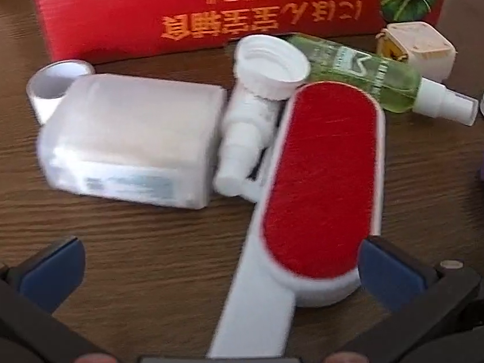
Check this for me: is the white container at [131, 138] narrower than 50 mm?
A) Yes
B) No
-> B)
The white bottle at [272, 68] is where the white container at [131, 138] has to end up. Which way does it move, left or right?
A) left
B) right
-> B)
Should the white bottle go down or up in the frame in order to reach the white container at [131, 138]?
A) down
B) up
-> A)
